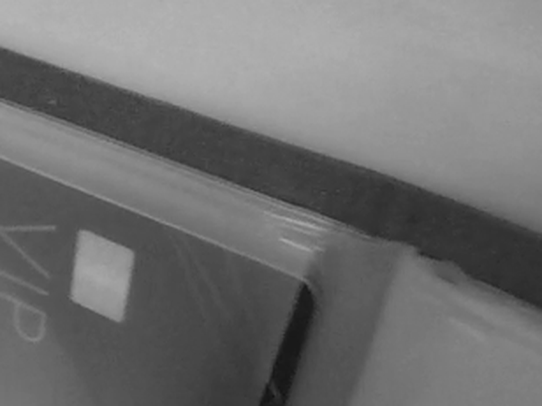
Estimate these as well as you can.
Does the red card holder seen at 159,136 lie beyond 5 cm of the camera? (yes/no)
Yes.
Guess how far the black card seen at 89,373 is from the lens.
About 9.0 cm.
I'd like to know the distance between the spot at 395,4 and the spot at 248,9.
Roughly 1.7 cm in a straight line.
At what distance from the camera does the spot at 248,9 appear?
8.1 cm.
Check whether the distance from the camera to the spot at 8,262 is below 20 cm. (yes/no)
Yes.
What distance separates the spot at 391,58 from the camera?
Close to 7.6 cm.
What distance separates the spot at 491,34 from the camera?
Depth: 7.1 cm.
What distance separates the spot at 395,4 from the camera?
Roughly 7.4 cm from the viewpoint.
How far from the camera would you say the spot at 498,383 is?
Approximately 7.7 cm.
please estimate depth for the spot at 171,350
Depth: 8.4 cm.
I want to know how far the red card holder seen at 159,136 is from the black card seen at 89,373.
~3.4 cm
